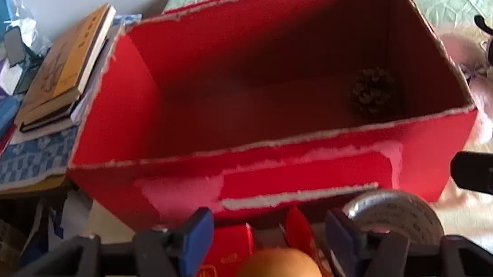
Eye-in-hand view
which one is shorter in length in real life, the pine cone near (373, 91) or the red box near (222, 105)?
The pine cone

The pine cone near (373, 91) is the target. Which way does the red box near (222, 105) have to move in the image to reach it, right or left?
Right

